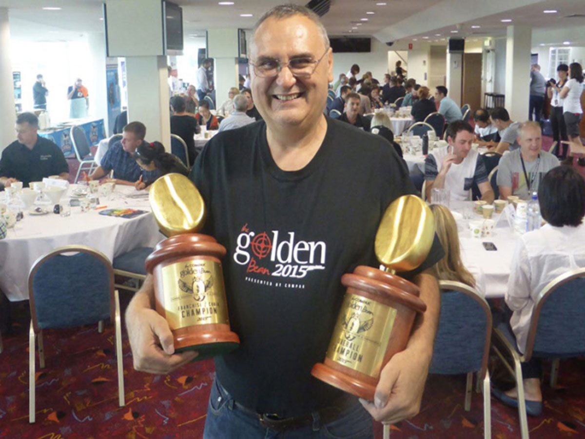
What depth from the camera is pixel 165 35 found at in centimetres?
746

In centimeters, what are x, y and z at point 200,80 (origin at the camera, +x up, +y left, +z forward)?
(333, 221, 1523)

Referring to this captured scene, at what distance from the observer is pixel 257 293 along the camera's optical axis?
1.22 meters

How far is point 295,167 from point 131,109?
7015 millimetres

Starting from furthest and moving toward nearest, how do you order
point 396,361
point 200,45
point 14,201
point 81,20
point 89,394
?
1. point 200,45
2. point 81,20
3. point 14,201
4. point 89,394
5. point 396,361

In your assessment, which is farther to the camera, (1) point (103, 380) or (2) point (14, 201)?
(2) point (14, 201)

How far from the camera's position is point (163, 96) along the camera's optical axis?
786 cm

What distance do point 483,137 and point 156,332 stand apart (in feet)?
26.1

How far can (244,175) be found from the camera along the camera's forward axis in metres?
1.27

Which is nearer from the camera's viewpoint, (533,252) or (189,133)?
(533,252)

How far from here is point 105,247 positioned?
402 cm

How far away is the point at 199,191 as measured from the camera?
1.28 m

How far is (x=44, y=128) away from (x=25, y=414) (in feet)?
34.9

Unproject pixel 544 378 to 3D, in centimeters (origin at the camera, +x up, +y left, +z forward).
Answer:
(-86, -137, 346)

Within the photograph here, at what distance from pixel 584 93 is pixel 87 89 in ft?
42.8

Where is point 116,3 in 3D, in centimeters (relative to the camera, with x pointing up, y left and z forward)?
(246, 200, 725)

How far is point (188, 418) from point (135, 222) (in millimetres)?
1594

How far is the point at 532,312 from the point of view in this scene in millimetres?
2725

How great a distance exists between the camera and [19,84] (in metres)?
18.0

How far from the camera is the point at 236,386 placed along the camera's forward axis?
4.30ft

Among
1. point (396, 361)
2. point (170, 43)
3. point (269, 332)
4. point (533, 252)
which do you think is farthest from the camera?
point (170, 43)

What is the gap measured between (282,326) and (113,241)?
3045mm

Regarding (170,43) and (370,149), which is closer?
(370,149)
